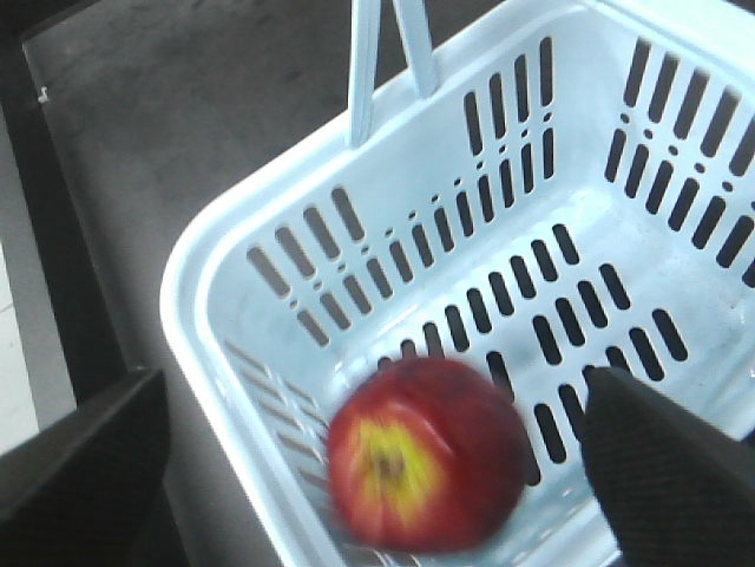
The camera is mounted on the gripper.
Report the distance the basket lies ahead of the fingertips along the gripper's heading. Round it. about 27 centimeters
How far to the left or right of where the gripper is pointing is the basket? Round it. 10 centimeters to the right
